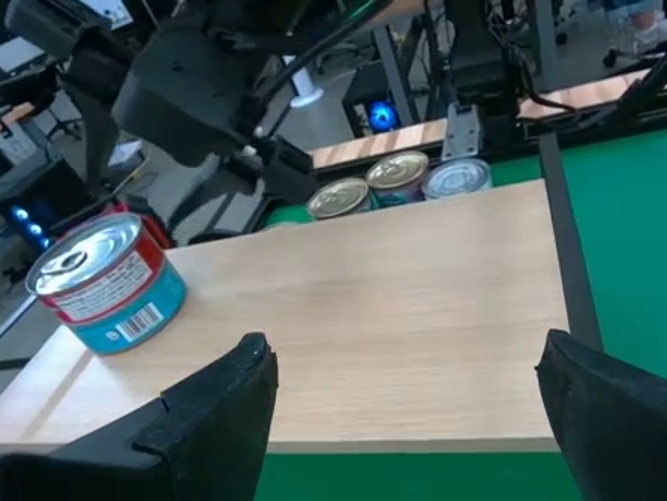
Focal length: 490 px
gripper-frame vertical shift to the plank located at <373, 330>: 0.069 m down
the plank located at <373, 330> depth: 0.276 m
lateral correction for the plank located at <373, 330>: 0.004 m to the left
